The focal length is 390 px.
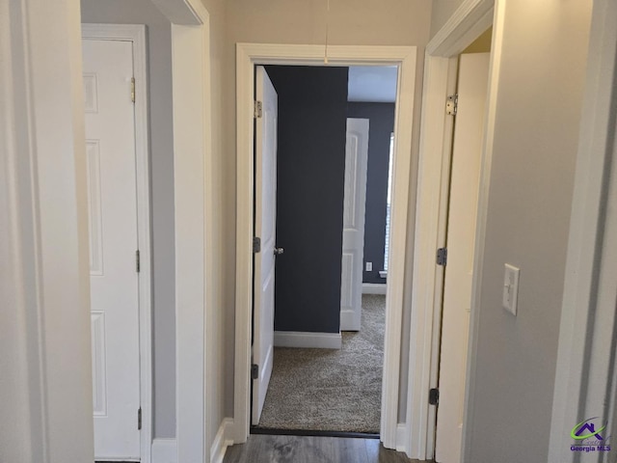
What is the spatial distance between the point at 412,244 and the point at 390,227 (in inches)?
5.6

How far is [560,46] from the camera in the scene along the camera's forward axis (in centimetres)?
87

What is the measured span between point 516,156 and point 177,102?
1287 millimetres

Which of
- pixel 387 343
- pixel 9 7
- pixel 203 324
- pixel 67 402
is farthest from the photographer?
pixel 387 343

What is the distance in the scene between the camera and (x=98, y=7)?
1760 millimetres

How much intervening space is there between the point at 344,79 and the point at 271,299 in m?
1.86

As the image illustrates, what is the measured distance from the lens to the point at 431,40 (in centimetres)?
187

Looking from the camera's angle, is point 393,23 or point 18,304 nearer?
point 18,304

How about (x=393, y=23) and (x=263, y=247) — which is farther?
(x=263, y=247)

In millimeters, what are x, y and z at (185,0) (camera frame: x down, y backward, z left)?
(-803, -1369, 427)

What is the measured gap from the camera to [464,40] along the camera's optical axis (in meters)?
1.65

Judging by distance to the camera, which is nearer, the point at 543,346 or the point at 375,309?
the point at 543,346

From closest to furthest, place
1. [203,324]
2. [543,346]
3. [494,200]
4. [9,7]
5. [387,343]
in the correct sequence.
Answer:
[9,7]
[543,346]
[494,200]
[203,324]
[387,343]

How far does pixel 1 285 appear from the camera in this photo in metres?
0.55

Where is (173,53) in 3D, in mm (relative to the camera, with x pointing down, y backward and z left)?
(-729, -1613, 555)

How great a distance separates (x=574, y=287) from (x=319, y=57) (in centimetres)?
167

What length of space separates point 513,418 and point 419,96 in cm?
151

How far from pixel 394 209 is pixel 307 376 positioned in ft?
5.13

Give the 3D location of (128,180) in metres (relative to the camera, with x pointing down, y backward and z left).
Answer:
(-0.24, -1.85, 0.84)

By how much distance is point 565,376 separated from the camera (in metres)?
0.70

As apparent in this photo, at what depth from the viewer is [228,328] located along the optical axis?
2.13m

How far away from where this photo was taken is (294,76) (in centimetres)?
319

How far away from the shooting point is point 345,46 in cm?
196
